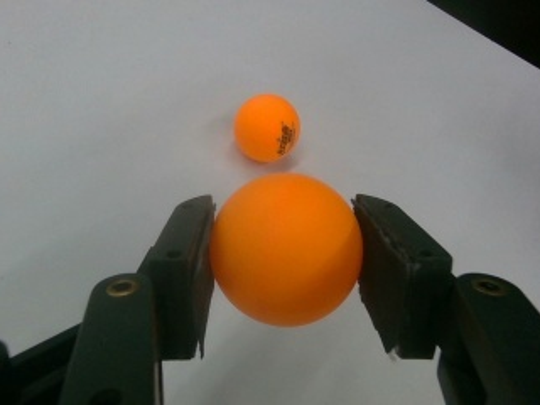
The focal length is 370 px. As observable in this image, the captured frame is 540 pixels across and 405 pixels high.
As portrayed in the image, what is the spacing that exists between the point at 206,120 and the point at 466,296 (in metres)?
0.204

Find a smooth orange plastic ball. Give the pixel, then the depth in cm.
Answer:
[287,252], 7.1 cm

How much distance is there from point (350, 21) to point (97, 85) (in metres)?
0.248

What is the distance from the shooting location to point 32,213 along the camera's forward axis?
0.582 feet

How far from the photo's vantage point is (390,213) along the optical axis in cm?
8.7

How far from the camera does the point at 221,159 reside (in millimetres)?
227

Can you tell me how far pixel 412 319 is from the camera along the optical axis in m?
0.073

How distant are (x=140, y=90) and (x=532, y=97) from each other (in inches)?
14.09

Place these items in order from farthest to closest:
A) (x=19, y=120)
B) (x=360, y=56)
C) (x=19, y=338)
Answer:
1. (x=360, y=56)
2. (x=19, y=120)
3. (x=19, y=338)

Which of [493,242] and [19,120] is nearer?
[19,120]

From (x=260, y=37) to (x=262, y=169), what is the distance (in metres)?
0.140

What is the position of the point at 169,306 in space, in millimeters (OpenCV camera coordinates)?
(-20, 21, 71)

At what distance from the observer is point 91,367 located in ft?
0.162

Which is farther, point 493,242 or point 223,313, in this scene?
point 493,242

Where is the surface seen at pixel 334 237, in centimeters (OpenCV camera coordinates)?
(1.3, 0.7, 7.7)

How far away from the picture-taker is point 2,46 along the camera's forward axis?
0.755ft

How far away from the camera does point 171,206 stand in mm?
200

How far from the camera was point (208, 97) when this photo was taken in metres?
0.254
